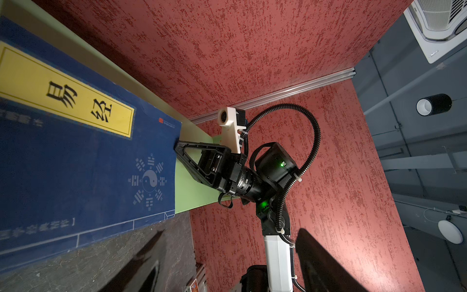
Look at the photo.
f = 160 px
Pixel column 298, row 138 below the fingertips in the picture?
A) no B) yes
A)
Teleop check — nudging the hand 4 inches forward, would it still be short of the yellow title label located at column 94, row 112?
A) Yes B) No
B)
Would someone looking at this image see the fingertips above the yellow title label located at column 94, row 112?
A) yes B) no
B)
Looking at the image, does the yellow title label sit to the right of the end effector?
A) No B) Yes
A)
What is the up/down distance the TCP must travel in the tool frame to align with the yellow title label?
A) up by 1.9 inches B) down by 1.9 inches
A)
